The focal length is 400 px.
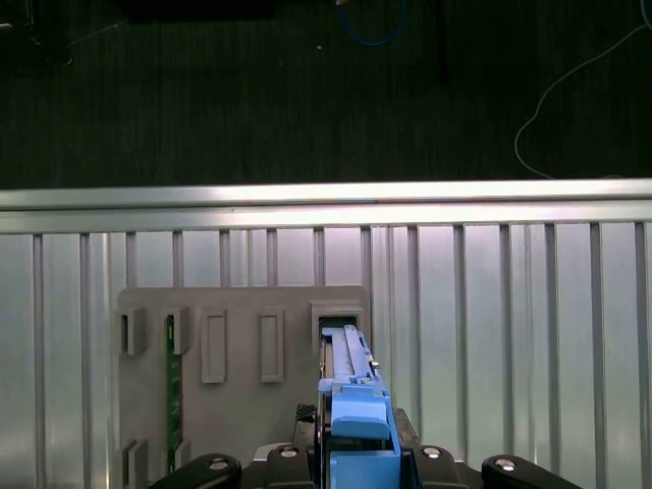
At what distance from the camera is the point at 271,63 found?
1118 mm

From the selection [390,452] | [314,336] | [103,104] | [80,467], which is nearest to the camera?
[390,452]

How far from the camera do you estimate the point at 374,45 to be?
113.0 cm

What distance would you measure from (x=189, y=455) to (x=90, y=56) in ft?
3.873

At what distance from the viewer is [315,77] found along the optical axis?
44.15 inches

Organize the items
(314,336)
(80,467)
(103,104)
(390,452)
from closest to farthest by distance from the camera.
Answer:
1. (390,452)
2. (314,336)
3. (80,467)
4. (103,104)

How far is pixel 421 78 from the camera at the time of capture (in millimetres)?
1133

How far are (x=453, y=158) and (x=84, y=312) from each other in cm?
101.9

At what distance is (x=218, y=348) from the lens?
1.065 ft

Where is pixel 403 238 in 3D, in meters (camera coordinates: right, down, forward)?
(0.066, -0.009, 0.343)

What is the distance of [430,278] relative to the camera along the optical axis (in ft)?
1.125

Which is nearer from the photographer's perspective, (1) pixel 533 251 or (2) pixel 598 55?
(1) pixel 533 251

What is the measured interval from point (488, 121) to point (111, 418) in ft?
3.752

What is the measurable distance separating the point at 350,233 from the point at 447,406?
0.555ft

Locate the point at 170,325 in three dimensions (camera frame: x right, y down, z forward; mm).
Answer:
(-121, 59, 311)

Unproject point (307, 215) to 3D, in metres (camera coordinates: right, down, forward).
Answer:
(-0.016, -0.029, 0.341)

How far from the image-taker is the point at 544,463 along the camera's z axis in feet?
1.124

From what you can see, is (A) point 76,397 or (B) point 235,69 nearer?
(A) point 76,397

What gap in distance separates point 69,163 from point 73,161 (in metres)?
0.013

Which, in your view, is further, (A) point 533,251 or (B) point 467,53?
(B) point 467,53

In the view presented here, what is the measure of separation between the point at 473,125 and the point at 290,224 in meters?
0.969

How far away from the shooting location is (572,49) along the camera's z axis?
115.8cm

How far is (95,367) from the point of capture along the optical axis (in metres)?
0.335
